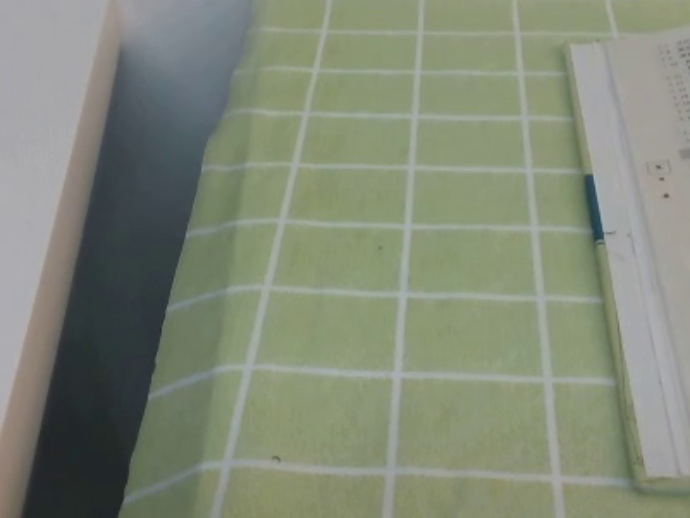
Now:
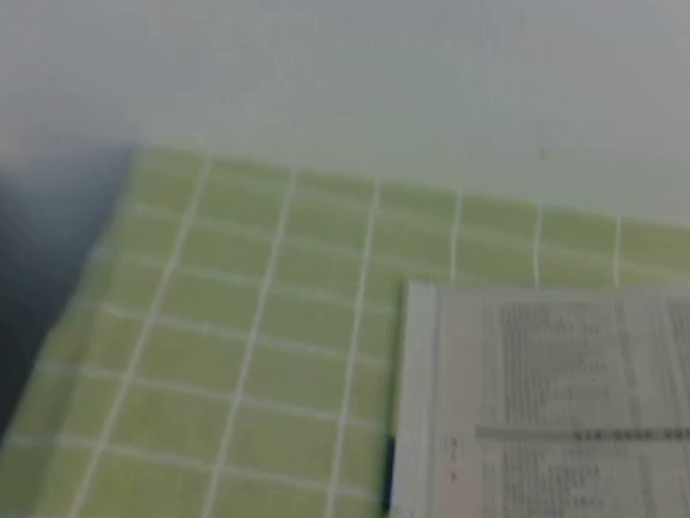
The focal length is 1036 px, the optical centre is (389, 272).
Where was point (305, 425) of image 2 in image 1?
[491, 180]
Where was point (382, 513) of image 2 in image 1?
[596, 241]
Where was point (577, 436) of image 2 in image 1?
out of view
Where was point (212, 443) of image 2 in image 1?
[396, 207]
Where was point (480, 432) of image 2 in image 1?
[686, 153]
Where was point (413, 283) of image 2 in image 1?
[574, 45]
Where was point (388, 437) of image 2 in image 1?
[583, 177]
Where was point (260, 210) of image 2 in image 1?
[396, 13]
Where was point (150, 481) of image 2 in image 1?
[340, 246]
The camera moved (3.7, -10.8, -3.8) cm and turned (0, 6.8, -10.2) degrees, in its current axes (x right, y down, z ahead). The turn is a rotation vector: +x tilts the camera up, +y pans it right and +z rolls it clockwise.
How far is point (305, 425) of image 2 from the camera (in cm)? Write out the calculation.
In image 1: (491, 180)
Lens distortion: small
With the camera's turn undone = (491, 180) rotated by (0, -6.8, 10.2) degrees = (383, 189)
Shift in y = 189 − 425 = -236 px
Pixels from centre = 189 − 272 = -83 px
Depth = (focal length × move down − pixels from centre × move ahead) / shift = (1036 × (-10.8) − (-83) × (-3.8)) / (-236) = (-11188.8 − 315.4) / (-236) = -11504.2 / (-236) = 48.7 cm
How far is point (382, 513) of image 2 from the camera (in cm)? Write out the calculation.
In image 1: (596, 241)
Lens distortion: small
With the camera's turn undone = (596, 241) rotated by (0, -6.8, 10.2) degrees = (473, 267)
Shift in y = 267 − 513 = -246 px
Pixels from centre = 267 − 272 = -5 px
Depth = (focal length × move down − pixels from centre × move ahead) / shift = (1036 × (-10.8) − (-5) × (-3.8)) / (-246) = (-11188.8 − 19) / (-246) = -11207.8 / (-246) = 45.6 cm
